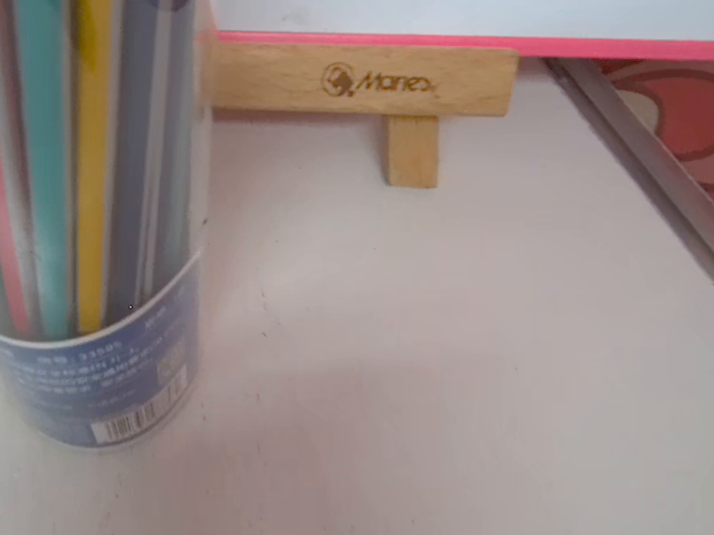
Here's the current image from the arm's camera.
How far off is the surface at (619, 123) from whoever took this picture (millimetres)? 318 millimetres
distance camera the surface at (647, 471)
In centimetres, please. 21.7 centimetres
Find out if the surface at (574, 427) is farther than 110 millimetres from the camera Yes
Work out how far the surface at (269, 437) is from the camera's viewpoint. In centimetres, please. 19.1 centimetres
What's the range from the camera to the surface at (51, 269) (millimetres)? 102 millimetres
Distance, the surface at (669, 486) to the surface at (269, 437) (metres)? 0.121 metres
